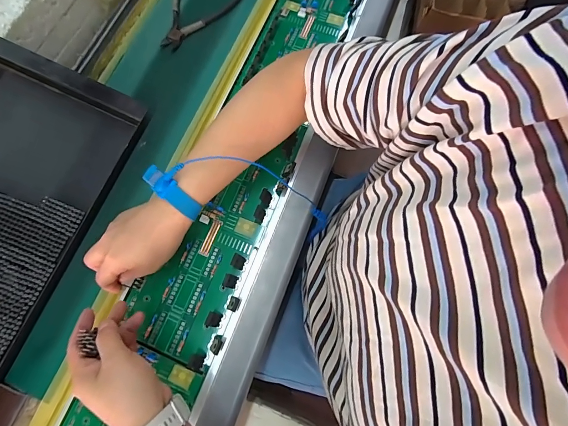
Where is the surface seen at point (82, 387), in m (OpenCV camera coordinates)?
(-0.173, 0.149, 0.277)

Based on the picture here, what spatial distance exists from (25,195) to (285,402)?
0.55 meters

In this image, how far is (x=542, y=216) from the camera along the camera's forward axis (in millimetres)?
194

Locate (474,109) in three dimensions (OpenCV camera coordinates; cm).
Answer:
(12.1, -6.7, 21.8)

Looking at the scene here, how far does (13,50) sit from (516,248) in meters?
0.56

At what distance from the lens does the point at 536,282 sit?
0.641 feet

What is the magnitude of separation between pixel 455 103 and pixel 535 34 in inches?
2.02

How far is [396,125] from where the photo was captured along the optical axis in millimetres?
275

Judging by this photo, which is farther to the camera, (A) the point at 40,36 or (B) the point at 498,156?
(A) the point at 40,36

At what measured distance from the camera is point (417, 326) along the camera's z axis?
0.24 metres

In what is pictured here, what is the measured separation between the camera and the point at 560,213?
188 mm

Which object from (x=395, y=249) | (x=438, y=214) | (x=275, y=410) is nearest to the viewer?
(x=438, y=214)

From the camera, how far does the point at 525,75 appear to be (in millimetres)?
192

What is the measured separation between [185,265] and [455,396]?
0.29 m

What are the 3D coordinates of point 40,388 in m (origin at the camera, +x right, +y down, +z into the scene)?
(-0.266, 0.190, 0.348)

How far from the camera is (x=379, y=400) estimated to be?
26.0 centimetres

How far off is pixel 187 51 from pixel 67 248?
32.9 cm

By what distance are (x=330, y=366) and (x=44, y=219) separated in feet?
1.19

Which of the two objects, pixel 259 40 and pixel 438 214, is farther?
pixel 259 40

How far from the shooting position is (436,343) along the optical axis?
232 mm

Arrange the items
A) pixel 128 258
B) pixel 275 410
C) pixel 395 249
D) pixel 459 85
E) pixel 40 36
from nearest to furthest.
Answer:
pixel 459 85, pixel 395 249, pixel 128 258, pixel 40 36, pixel 275 410

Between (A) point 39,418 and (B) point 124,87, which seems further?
(B) point 124,87

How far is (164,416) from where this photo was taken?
0.28 m
